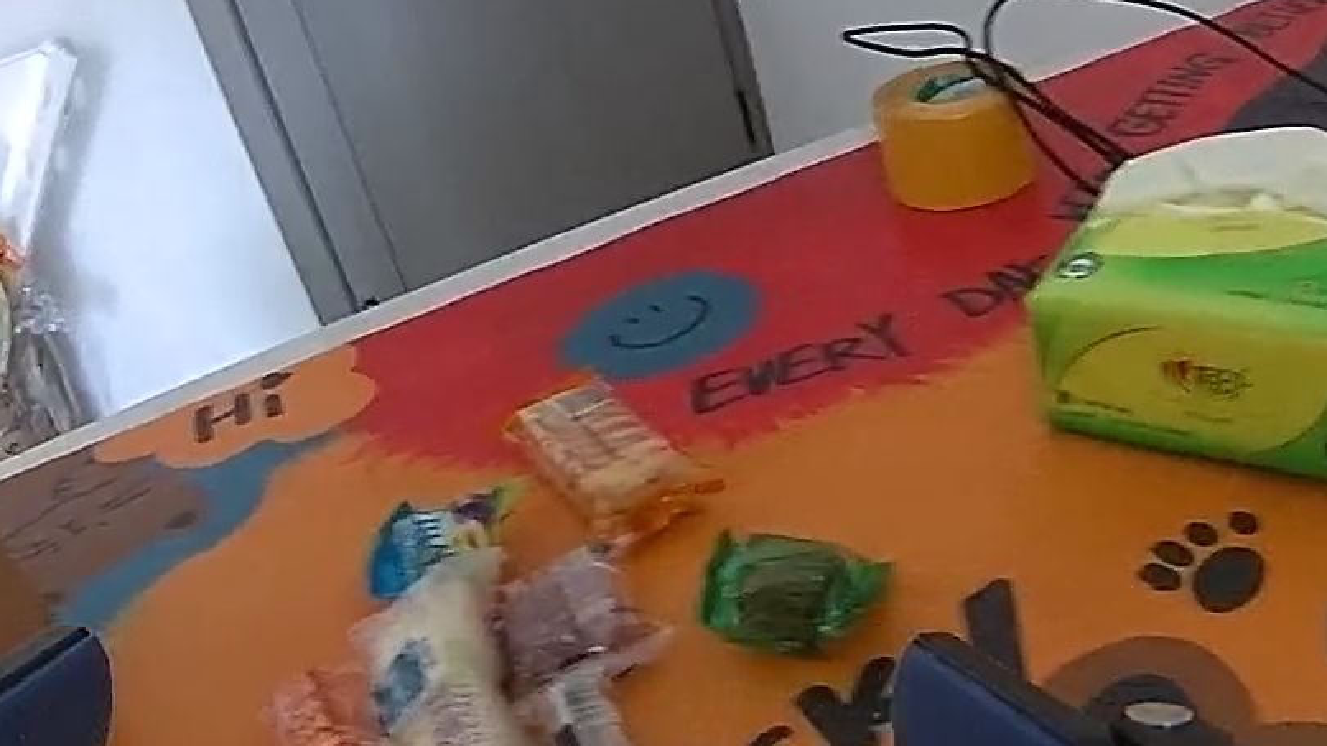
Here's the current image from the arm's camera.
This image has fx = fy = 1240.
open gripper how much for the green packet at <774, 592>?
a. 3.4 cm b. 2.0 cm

a.

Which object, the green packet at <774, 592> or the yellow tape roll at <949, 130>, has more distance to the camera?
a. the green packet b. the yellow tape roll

b.

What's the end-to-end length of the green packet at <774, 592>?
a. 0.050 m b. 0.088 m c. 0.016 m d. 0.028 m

a.

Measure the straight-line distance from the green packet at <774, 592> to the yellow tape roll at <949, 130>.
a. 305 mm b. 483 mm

a.

